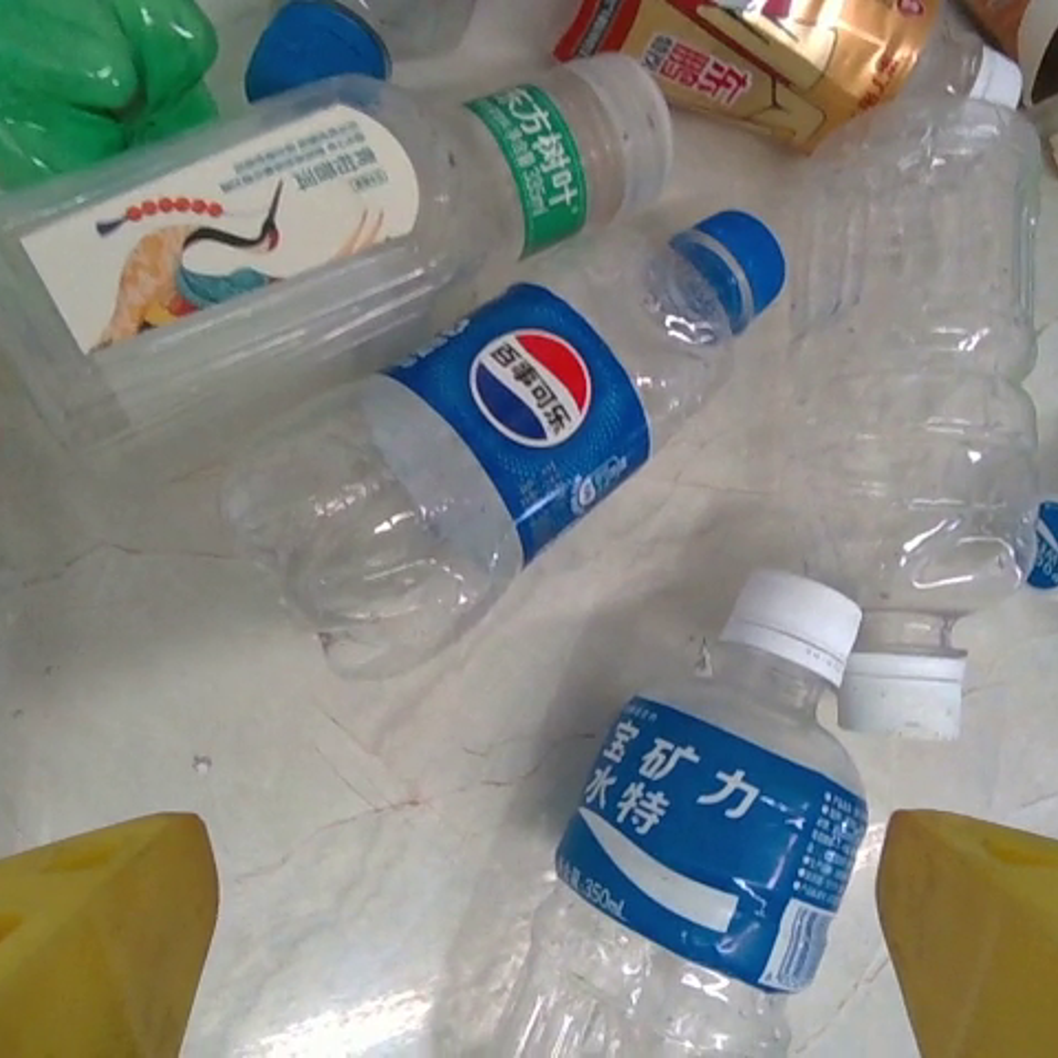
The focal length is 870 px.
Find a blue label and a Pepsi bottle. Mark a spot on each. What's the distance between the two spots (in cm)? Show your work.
Blue label: at (706, 838), depth ~ 17.8 cm
Pepsi bottle: at (402, 497), depth ~ 17.7 cm
Gap in the image plane ~ 9.4 cm
Depth gap = 17.8 - 17.7 = 0.1 cm
Straight-line distance = sqrt(gap in the image plane**2 + depth gap**2) = sqrt(9.4**2 + 0.1**2) = 9.4 cm
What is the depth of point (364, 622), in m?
0.180
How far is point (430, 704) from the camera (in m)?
0.229
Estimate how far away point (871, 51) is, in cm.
22.2
